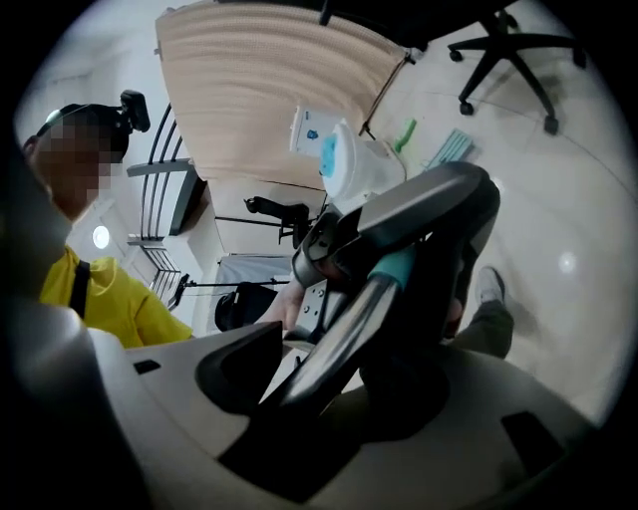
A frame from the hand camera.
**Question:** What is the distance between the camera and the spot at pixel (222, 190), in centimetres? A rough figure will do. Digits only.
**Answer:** 178

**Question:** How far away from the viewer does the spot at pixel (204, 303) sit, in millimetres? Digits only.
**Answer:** 2568

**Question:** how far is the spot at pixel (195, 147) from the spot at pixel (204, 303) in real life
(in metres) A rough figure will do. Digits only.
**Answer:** 2.78

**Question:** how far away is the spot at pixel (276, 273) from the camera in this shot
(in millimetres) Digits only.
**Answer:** 2671

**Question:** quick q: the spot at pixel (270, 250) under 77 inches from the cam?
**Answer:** No.

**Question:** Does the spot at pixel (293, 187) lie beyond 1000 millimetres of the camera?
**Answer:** Yes.

